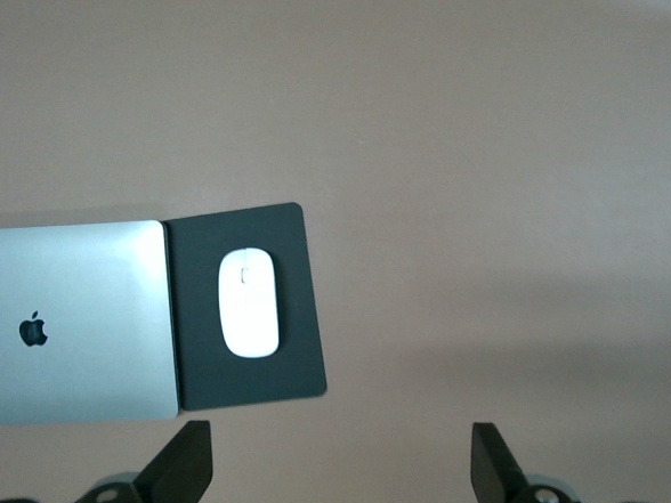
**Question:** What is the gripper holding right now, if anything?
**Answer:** The gripper isn't holding anything; its jaws are open and empty.

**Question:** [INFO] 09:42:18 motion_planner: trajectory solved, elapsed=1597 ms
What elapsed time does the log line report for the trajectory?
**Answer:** 1597 ms

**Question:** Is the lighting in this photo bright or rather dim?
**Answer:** The lighting is rather dim, with a soft sheen on parts of the surface.

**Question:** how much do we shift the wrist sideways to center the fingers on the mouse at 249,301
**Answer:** 4.5 inches to the left

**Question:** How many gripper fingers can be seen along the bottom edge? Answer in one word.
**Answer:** Two

